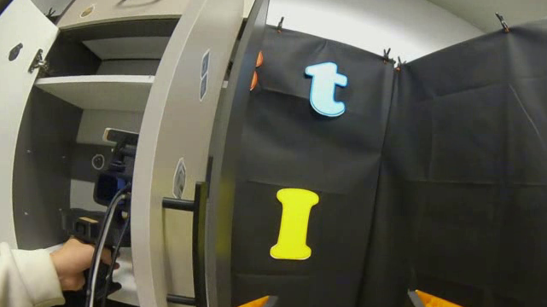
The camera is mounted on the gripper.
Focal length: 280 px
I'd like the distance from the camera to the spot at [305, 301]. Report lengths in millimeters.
About 1026 millimeters.
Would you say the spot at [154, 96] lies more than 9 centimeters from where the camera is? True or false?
True.
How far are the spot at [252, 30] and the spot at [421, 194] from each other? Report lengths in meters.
They're about 0.828 meters apart.
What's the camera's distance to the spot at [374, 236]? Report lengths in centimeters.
107.2 centimeters, roughly.
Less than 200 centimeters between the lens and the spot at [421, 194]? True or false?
True.
